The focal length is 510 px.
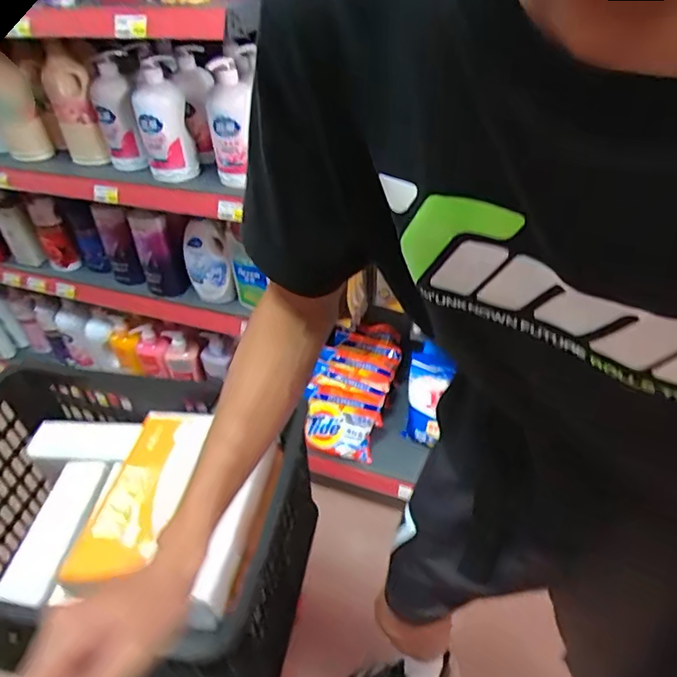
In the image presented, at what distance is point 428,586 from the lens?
2.028 ft

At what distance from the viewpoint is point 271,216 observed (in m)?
0.384

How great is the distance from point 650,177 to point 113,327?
4.587 feet

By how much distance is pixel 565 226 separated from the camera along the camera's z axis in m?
0.227

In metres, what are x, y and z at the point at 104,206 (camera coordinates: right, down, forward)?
(-0.534, -0.300, 1.168)

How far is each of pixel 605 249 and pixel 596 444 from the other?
0.609ft

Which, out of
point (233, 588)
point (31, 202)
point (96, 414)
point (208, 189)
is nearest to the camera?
point (233, 588)

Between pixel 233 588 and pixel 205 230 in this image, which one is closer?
pixel 233 588

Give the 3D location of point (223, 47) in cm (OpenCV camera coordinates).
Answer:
(-22.1, -56.2, 98.9)

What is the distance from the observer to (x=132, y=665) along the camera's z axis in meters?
0.316

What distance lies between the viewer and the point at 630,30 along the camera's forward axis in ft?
0.572

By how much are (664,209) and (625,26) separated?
67 millimetres

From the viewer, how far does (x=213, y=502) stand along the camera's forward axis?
0.387 m

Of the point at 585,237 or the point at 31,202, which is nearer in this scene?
the point at 585,237

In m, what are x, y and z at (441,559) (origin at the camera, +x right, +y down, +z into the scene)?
(0.121, 0.258, 0.601)

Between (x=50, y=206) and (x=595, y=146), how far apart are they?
134.0cm

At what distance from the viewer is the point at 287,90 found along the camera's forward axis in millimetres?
298

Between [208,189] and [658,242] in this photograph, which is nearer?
[658,242]

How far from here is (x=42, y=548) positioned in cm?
67.3

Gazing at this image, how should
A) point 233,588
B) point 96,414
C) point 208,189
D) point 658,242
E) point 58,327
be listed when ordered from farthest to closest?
1. point 58,327
2. point 208,189
3. point 96,414
4. point 233,588
5. point 658,242

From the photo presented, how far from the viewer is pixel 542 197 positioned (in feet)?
0.747

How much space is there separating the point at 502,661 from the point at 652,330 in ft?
3.819

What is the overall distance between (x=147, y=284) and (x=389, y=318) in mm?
664
